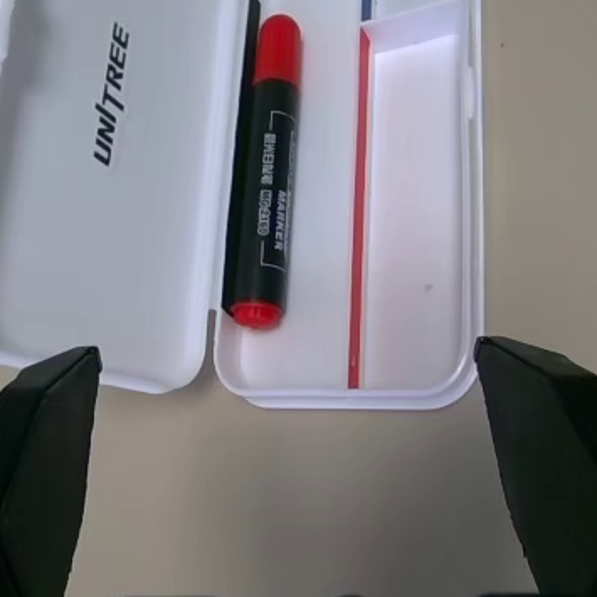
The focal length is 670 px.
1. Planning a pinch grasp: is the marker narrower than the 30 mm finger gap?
yep
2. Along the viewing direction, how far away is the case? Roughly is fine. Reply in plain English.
Approximately 202 mm.
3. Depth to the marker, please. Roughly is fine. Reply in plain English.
Approximately 217 mm.
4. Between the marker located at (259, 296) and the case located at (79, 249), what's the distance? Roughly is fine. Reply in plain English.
Best guess: 59 mm.
